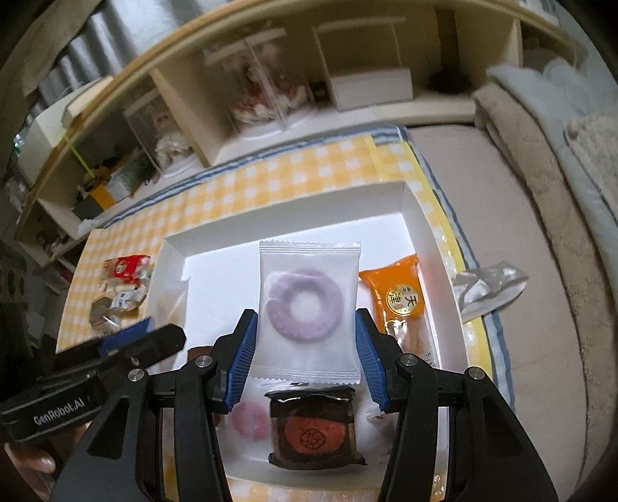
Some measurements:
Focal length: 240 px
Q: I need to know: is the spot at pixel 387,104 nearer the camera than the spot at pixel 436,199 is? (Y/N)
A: N
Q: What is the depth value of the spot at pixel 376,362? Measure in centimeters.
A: Approx. 7.5 cm
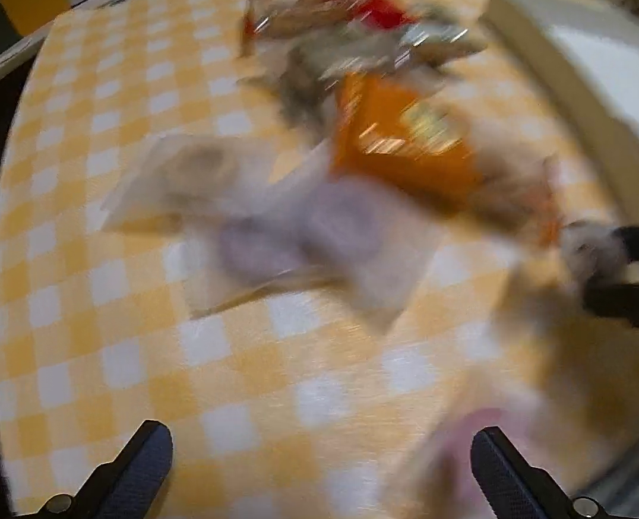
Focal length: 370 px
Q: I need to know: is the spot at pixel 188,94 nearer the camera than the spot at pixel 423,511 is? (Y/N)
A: N
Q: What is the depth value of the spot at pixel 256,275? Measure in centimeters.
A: Approx. 20.5 cm
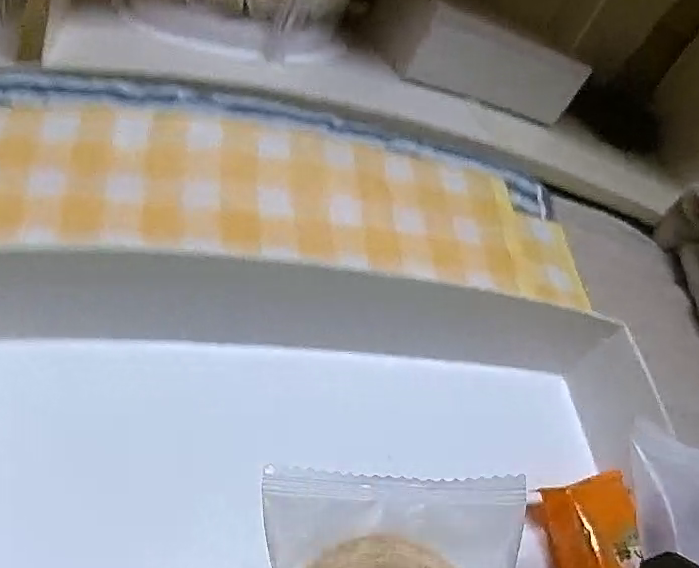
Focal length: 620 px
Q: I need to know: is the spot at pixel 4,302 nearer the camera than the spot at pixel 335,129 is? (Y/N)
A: Y
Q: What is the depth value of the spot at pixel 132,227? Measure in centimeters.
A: Approx. 29.2 cm
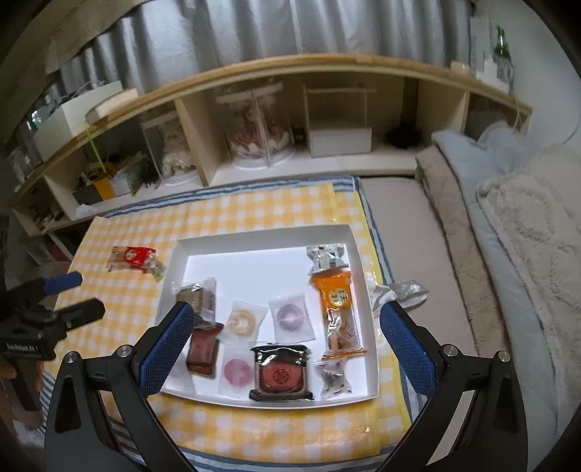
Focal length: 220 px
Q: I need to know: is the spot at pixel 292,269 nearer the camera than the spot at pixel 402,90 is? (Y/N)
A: Y
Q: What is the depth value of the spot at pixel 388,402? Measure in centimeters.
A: Approx. 21.5 cm
